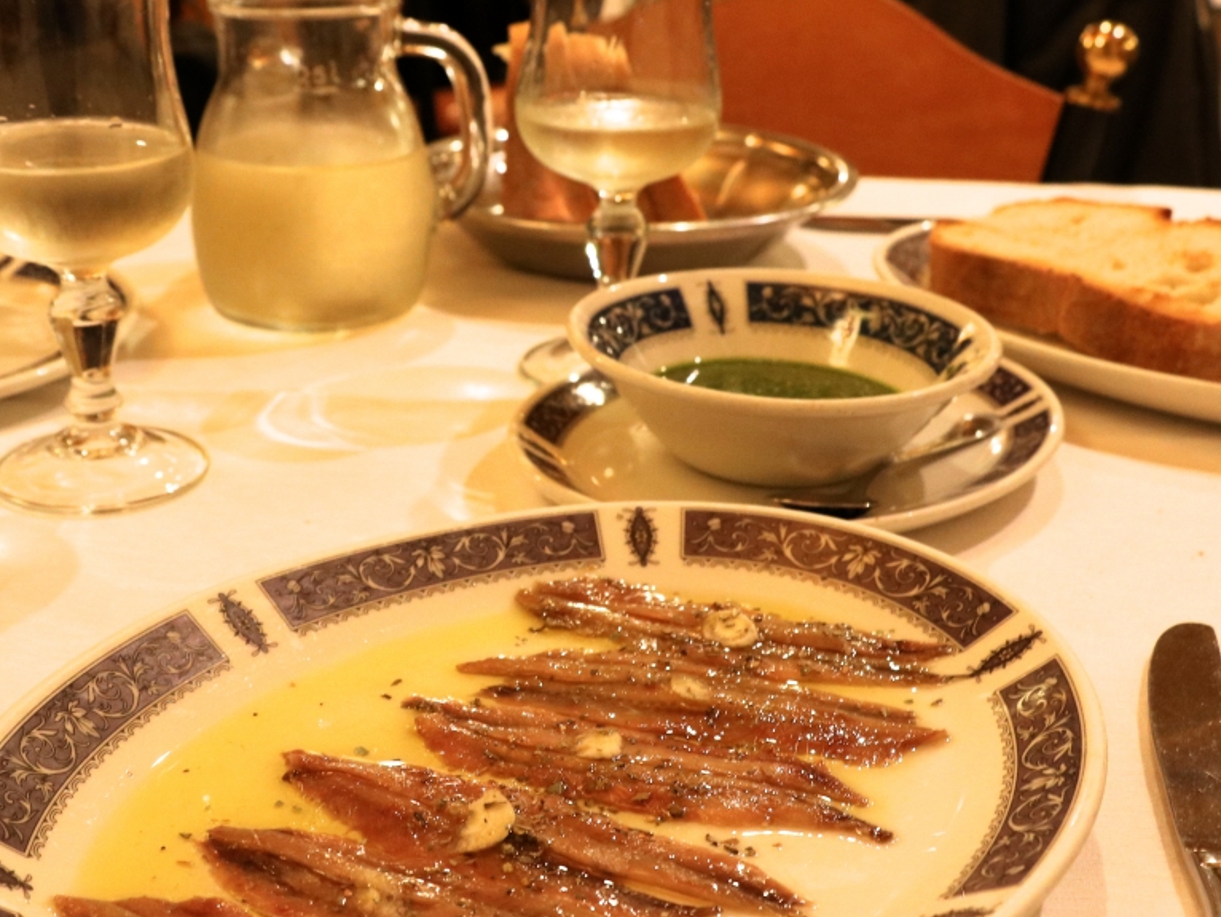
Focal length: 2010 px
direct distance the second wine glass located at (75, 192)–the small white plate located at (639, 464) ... 19 centimetres
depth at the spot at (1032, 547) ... 58 centimetres
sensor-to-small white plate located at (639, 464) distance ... 62 centimetres
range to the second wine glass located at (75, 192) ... 60 centimetres
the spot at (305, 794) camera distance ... 46 centimetres
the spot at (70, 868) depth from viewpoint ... 43 centimetres
